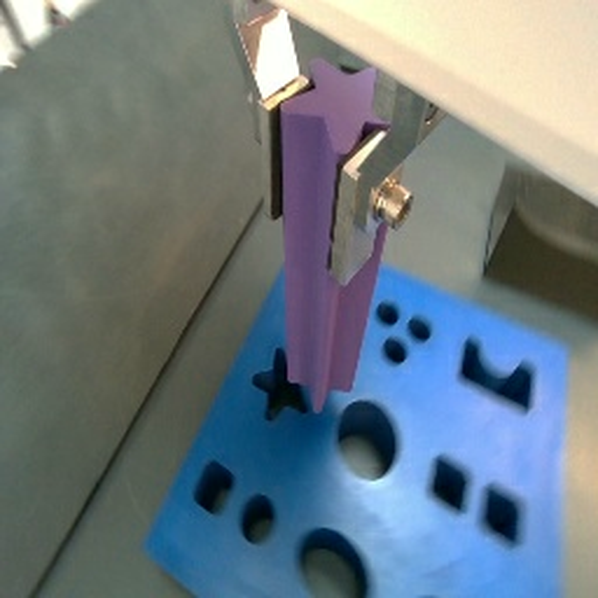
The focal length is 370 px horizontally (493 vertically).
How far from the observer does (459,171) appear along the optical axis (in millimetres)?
448

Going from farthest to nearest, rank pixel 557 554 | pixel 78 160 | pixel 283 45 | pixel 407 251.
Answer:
1. pixel 407 251
2. pixel 78 160
3. pixel 557 554
4. pixel 283 45

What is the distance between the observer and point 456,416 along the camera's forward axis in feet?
0.832

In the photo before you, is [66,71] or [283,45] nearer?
[283,45]

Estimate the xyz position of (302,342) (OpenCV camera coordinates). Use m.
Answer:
(0.006, 0.017, 0.203)

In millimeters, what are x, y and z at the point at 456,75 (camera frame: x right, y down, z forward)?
(30, -31, 67)

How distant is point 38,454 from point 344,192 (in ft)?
0.869

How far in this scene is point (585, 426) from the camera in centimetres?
29.7

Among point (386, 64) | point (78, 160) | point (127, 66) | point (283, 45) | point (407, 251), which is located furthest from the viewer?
point (407, 251)

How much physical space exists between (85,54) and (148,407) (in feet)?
0.763

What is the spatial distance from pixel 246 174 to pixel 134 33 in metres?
0.145

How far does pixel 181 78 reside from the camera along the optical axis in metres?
0.367

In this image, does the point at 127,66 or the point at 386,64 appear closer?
the point at 386,64

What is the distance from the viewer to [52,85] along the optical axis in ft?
0.946

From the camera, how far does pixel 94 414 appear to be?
0.935 ft

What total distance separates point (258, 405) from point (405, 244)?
22.2cm

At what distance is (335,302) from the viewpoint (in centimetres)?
17.1

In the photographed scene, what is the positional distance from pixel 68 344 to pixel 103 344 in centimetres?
2.5

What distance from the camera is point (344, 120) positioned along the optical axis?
0.126 m

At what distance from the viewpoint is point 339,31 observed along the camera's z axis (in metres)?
0.080

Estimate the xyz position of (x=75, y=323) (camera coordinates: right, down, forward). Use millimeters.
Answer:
(-168, 13, 283)

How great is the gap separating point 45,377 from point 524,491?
1.094ft

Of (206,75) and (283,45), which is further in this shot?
(206,75)
